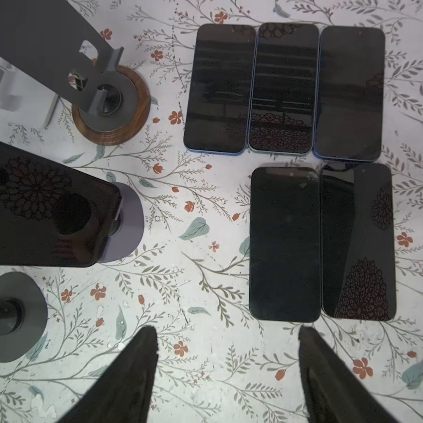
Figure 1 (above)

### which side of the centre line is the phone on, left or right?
Right.

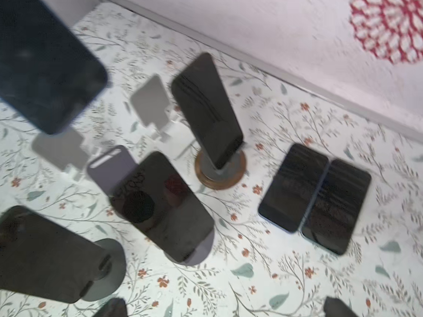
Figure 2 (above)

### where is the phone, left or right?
Right.

